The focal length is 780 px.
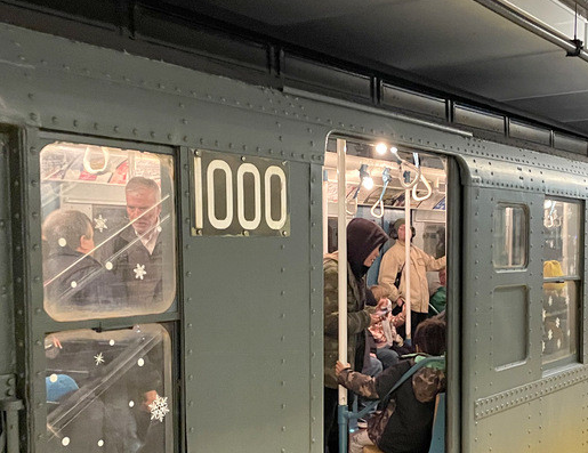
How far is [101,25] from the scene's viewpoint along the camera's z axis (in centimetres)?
314

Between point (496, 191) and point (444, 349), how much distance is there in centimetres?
95

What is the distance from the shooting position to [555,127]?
20.6ft

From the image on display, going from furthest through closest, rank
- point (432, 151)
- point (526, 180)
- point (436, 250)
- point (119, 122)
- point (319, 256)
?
point (436, 250) > point (526, 180) > point (432, 151) > point (319, 256) > point (119, 122)

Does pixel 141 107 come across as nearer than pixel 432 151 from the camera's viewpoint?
Yes

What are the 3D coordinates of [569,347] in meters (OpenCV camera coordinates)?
(1.93, 0.84, 5.29)

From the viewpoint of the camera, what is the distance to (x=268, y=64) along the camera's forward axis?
3.82 m

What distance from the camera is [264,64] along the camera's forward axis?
3.80m

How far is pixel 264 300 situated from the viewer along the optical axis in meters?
2.86

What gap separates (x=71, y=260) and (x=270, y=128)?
0.95 m

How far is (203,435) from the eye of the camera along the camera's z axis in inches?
102

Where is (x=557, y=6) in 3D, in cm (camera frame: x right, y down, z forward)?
(127, -105, 378)

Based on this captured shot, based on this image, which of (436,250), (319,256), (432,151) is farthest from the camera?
(436,250)

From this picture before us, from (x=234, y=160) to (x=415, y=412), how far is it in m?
2.30

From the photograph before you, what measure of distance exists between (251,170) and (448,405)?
1902 mm

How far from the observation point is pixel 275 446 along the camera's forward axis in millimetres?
2890

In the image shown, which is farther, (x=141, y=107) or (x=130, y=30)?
(x=130, y=30)

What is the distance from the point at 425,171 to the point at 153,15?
16.6 ft

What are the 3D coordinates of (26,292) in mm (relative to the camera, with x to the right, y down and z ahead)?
(-695, 178, 2112)

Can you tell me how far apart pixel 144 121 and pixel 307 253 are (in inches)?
35.2

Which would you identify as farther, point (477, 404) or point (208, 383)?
point (477, 404)

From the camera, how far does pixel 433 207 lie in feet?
28.3

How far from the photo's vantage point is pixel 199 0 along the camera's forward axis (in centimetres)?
336
